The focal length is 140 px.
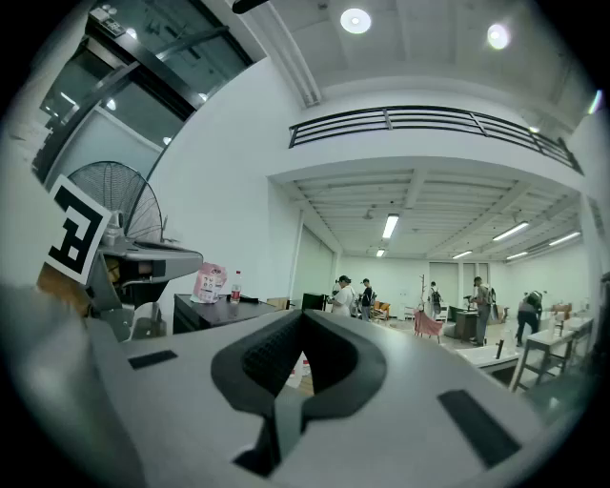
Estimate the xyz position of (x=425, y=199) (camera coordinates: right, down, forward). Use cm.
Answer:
(212.6, -76.7, 207.2)

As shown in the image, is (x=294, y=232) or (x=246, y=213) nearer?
(x=246, y=213)

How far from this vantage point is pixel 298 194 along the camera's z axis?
254.1cm

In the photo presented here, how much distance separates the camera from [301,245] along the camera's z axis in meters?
3.38

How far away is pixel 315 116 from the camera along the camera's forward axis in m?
2.49

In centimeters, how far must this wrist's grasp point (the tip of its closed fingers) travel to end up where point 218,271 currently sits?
91.3

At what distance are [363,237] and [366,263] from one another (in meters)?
1.83

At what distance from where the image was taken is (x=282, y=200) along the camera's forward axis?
2289 millimetres

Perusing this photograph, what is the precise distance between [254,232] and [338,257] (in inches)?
189.85

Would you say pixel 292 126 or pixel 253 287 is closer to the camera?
pixel 253 287

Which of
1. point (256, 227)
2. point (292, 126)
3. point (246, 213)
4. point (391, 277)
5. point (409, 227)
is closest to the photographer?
point (246, 213)

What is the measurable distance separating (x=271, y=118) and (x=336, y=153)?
1.30 meters

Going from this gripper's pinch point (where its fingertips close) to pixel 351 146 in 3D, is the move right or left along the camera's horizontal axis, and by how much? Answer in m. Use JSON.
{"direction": "right", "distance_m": 0.534}

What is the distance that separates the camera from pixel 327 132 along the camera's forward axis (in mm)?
1896

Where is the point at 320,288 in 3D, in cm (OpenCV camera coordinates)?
(52.4, 160.3, 492.4)

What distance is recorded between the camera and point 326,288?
5509mm

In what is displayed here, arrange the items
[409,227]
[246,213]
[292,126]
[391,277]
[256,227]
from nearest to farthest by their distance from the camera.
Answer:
[246,213] → [256,227] → [292,126] → [409,227] → [391,277]

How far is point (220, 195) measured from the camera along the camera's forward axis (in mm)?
1275

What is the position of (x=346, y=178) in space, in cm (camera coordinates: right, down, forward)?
(62.7, -99.1, 207.7)

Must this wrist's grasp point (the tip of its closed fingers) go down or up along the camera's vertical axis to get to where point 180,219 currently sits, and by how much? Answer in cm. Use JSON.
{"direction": "up", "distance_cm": 23.9}

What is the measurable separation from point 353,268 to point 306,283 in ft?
10.06

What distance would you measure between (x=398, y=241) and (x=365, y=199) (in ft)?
9.10

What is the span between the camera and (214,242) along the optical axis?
4.123 ft

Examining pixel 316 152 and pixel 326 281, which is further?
pixel 326 281

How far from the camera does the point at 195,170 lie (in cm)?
100.0

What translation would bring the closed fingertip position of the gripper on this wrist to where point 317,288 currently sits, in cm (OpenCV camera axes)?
(40.5, 145.6, 453.0)

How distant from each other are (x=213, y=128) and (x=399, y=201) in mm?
2959
